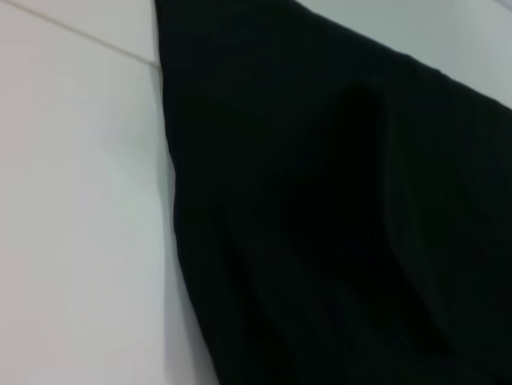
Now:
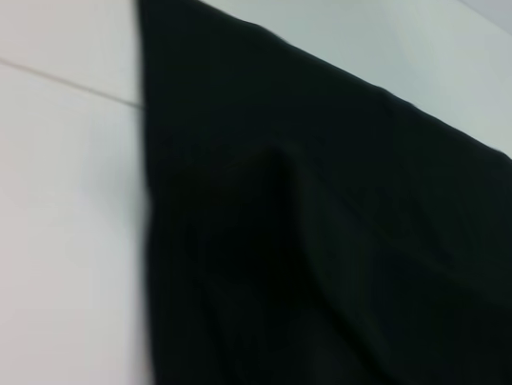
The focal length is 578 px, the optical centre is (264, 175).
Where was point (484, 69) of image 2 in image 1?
out of view
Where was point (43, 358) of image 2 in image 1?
[79, 315]
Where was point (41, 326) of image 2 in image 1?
[79, 283]
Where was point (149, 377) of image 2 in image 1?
[193, 351]
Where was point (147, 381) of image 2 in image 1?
[190, 354]
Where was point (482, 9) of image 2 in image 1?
out of view
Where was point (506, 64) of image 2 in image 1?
out of view
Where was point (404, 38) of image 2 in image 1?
[476, 54]
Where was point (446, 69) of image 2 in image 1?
out of view
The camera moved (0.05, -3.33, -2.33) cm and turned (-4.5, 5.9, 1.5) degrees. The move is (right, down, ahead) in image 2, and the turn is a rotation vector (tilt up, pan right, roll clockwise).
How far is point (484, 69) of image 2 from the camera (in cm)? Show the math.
Same point in image 1: out of view, so can't triangulate
Depth ≈ 84.2 cm
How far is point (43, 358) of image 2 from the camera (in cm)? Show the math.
Same point in image 1: (79, 315)
Lens distortion: small
Corrected for the turn = (79, 315) rotated by (4.5, -5.9, -1.5) degrees = (18, 278)
Shift in y = 278 − 358 = -80 px
Pixels from centre = 278 − 175 = 103 px
Depth = (focal length × move down − pixels from centre × move ahead) / shift = (578 × (-3.33) − 103 × (-2.33)) / (-80) = (-1924.74 − (-239.99)) / (-80) = -1684.75 / (-80) = 21.1 cm
